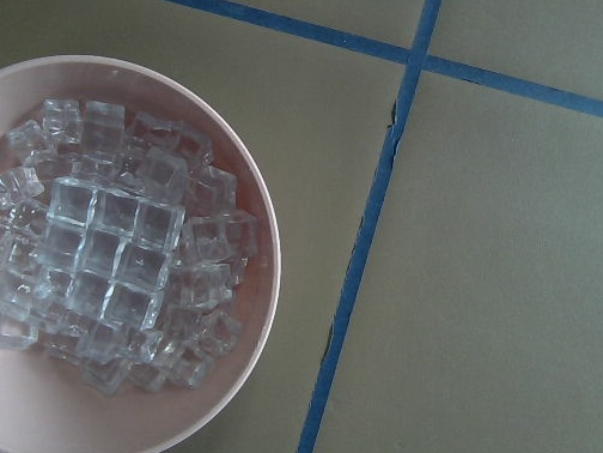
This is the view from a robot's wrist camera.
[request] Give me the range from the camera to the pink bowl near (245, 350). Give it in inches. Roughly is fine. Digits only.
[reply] 11
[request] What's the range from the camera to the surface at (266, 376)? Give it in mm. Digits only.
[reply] 363
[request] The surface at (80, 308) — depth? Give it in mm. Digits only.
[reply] 314
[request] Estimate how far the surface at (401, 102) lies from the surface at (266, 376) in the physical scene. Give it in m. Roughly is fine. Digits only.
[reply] 0.20
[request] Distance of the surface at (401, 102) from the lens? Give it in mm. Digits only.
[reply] 355
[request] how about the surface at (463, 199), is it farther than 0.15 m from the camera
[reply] Yes.
